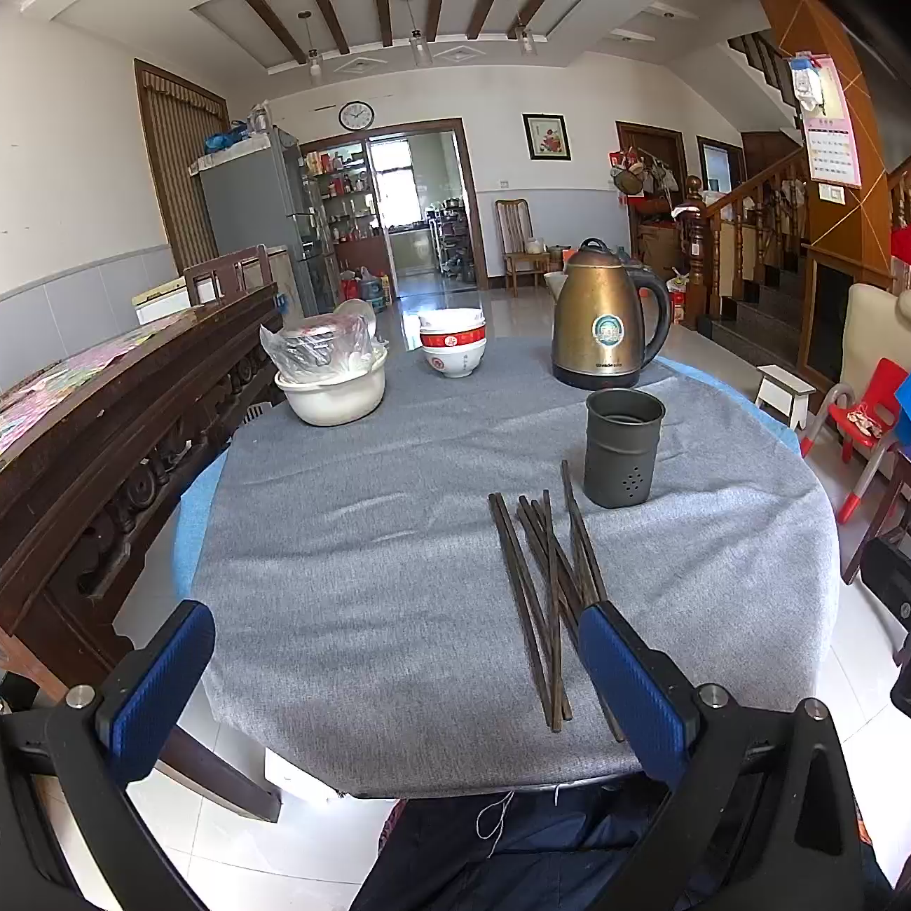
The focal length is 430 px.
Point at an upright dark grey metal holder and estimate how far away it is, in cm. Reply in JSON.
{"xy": [621, 450], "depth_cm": 35.0}
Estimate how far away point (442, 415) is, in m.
0.615
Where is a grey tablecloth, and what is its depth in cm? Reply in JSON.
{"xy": [365, 533], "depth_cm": 43.1}
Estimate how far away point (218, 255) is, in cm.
257.1
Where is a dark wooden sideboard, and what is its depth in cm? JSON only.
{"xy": [65, 450], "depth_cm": 35.2}
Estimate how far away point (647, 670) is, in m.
0.071
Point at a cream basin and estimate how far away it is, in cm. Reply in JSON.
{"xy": [331, 389], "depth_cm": 59.8}
